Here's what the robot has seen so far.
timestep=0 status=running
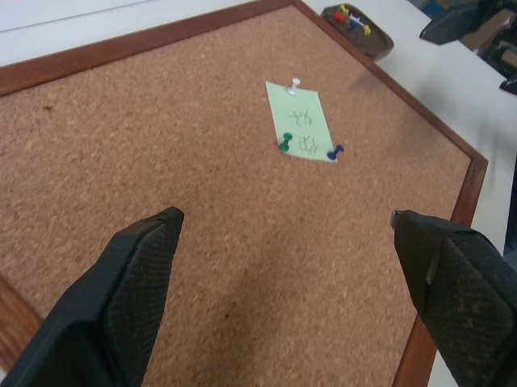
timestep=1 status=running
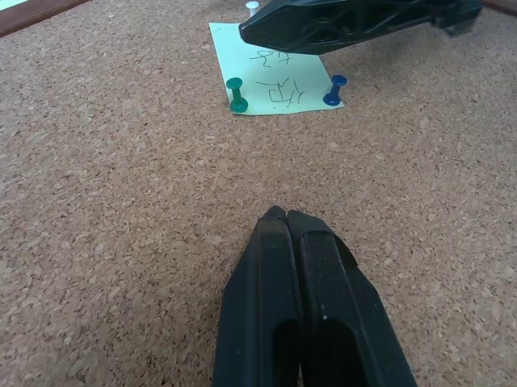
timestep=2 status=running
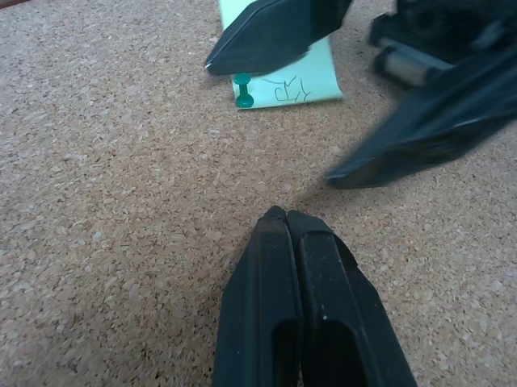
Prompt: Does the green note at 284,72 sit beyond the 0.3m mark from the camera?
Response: Nope

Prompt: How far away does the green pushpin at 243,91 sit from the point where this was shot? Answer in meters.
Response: 0.134m

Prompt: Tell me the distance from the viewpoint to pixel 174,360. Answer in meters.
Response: 0.082m

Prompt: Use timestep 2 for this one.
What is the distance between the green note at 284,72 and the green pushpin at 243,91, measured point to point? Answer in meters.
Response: 0.023m

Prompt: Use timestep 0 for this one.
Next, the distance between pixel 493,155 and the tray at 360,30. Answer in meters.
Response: 0.229m

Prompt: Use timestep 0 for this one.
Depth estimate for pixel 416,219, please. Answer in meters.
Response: 0.089m

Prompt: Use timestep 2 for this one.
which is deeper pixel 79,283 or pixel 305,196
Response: Pixel 305,196

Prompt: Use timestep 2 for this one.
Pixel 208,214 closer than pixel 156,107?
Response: Yep

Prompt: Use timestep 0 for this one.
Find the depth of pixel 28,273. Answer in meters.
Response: 0.135m

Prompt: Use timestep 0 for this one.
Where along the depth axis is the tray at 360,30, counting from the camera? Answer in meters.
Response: 0.397m

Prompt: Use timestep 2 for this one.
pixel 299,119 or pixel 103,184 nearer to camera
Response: Pixel 103,184

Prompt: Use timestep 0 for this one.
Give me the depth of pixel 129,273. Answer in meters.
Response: 0.065m

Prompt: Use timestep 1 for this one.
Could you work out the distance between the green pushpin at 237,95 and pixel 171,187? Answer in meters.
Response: 0.048m

